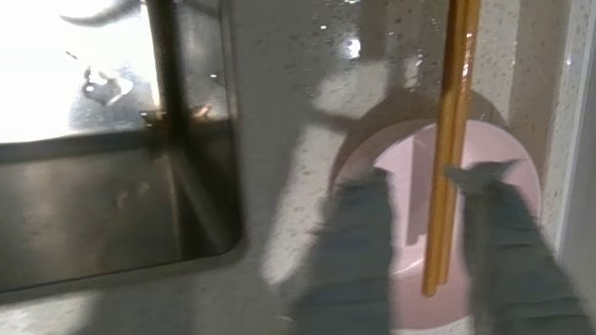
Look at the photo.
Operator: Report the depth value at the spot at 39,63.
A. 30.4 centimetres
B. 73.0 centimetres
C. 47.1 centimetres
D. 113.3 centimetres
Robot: C.
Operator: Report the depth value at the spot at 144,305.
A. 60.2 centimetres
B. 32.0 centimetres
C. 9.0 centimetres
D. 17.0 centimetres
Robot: B.
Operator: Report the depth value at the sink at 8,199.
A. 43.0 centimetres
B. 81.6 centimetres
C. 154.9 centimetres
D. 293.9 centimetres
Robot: A.
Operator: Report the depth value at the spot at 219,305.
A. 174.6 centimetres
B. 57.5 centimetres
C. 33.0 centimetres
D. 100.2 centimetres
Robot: C.
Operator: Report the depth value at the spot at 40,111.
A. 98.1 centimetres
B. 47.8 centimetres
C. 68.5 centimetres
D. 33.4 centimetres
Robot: B.
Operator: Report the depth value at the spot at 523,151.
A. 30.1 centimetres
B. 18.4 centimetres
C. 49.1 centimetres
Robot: A.
